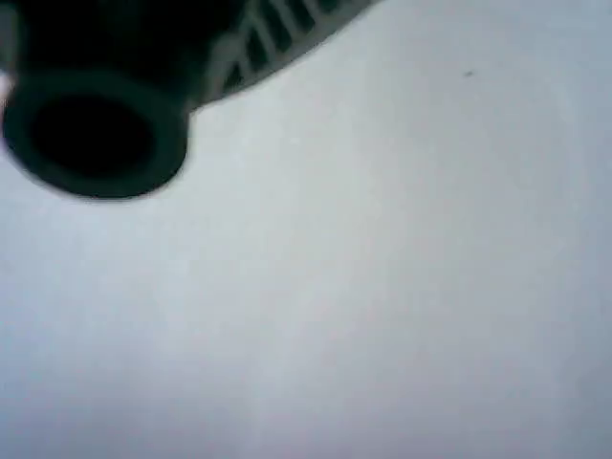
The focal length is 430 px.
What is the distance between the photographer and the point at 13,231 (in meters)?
0.203

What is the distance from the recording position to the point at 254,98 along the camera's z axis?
0.568 ft

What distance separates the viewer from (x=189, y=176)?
0.188 metres

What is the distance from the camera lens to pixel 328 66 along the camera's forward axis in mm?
167

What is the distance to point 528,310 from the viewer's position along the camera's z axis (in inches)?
8.35

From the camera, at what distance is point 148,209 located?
0.645 ft

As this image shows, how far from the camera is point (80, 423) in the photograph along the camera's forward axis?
26.0 cm

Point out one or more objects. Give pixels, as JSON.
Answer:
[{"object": "black sleeve", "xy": [94, 134]}]
